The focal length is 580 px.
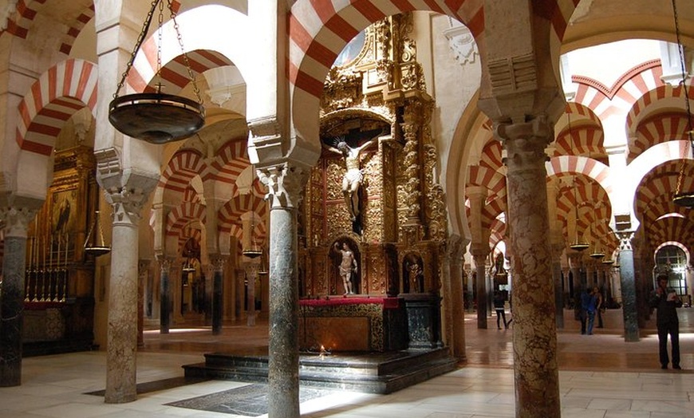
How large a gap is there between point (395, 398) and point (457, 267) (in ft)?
10.0

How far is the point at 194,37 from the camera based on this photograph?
18.3ft

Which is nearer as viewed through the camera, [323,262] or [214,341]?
[323,262]

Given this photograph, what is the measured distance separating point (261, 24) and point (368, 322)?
4.07m

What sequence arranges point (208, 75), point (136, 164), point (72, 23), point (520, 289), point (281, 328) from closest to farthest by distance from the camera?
point (520, 289)
point (281, 328)
point (136, 164)
point (72, 23)
point (208, 75)

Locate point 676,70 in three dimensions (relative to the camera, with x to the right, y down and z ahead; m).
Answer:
(4.94, -2.08, 8.66)

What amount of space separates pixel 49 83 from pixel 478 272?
10.4 meters

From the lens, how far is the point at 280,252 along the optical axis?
4.72 meters

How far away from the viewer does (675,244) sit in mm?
28047

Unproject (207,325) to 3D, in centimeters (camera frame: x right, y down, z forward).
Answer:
(-414, 346, 1706)

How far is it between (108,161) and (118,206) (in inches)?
18.7

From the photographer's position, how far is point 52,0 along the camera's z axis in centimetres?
727

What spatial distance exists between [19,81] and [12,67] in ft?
0.60

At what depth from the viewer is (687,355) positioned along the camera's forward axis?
7.91 metres

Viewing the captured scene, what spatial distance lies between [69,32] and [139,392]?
193 inches

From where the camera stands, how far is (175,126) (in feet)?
15.5

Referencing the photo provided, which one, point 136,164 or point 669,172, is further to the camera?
point 669,172

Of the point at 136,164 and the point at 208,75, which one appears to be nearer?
the point at 136,164

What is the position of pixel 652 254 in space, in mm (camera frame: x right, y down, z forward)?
(11759, 1763, 22172)

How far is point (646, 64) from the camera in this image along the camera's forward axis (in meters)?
9.86

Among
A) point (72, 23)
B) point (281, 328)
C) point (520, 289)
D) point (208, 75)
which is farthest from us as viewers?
point (208, 75)

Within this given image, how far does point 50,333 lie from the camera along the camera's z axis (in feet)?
32.9

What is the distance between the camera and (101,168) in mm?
5820
